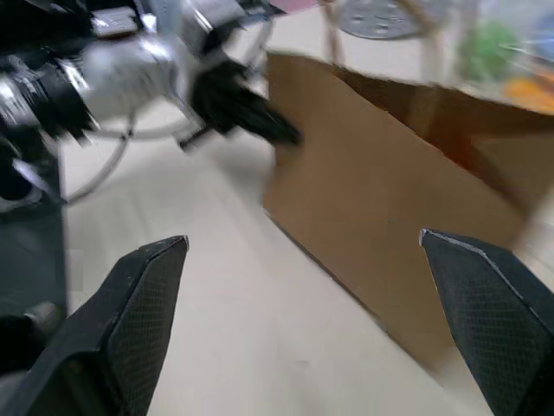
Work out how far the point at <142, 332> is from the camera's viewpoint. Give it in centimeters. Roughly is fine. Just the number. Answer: 7
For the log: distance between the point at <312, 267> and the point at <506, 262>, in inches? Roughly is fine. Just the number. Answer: 9
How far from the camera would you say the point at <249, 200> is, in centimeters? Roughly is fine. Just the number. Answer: 36
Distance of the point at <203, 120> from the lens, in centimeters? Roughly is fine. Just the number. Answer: 30
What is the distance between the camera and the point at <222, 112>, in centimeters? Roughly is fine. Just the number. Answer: 29
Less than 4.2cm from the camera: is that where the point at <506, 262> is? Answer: No.
